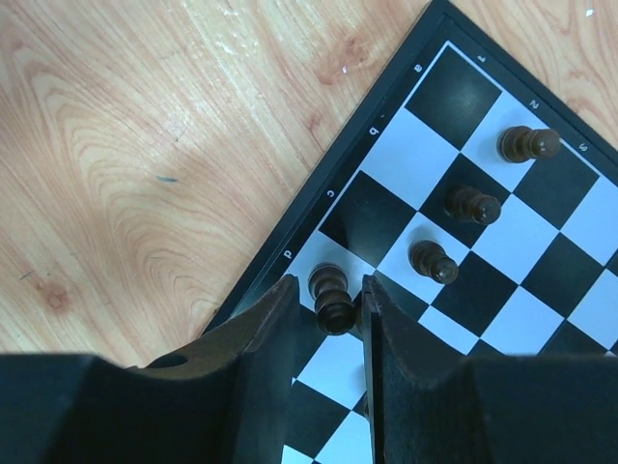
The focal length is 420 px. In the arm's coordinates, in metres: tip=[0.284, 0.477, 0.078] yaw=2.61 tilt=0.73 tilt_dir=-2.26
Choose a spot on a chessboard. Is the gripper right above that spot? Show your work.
Chessboard: pixel (596, 275)
Going straight down, the gripper lands at: (330, 284)
Gap right in the picture ≈ 0.134 m
Gap up in the picture ≈ -0.011 m (as if seen from straight overhead; perspective puts the point's pixel above the landing spot)
Picture right, in the arm's axes = (cos(yaw), sin(yaw)) = (cos(2.61), sin(2.61)) = (-0.862, 0.507)
Picture up, in the arm's axes = (-sin(yaw), cos(yaw)) = (-0.507, -0.862)
Move = gap right × picture right + gap up × picture up = 0.134 × (-0.862, 0.507) + (-0.011) × (-0.507, -0.862) = (-0.110, 0.077) m
Goal = tip + move = (0.284, 0.477) + (-0.110, 0.077) = (0.174, 0.554) m
Distance to move = √((-0.110)² + 0.077²) = 0.134 m
Lined up (within 0.02 m)? 0.134 ≥ 0.02, so no
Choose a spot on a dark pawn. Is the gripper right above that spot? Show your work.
Dark pawn: pixel (431, 261)
Going straight down, the gripper lands at: (330, 284)
Gap right in the picture ≈ 0.042 m
Gap up in the picture ≈ 0.004 m
Picture right, in the arm's axes = (cos(yaw), sin(yaw)) = (cos(2.61), sin(2.61)) = (-0.862, 0.507)
Picture up, in the arm's axes = (-sin(yaw), cos(yaw)) = (-0.507, -0.862)
Move = gap right × picture right + gap up × picture up = 0.042 × (-0.862, 0.507) + 0.004 × (-0.507, -0.862) = (-0.038, 0.018) m
Goal = tip + move = (0.284, 0.477) + (-0.038, 0.018) = (0.246, 0.495) m
Distance to move = √((-0.038)² + 0.018²) = 0.042 m
Lined up (within 0.02 m)? 0.042 ≥ 0.02, so no
